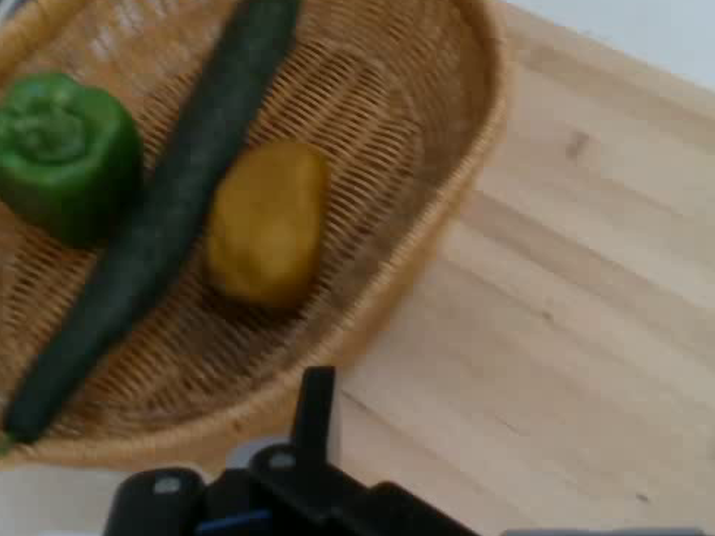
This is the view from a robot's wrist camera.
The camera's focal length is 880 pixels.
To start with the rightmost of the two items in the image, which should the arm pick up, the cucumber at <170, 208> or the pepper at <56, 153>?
the cucumber

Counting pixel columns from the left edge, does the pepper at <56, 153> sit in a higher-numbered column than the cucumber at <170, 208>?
no

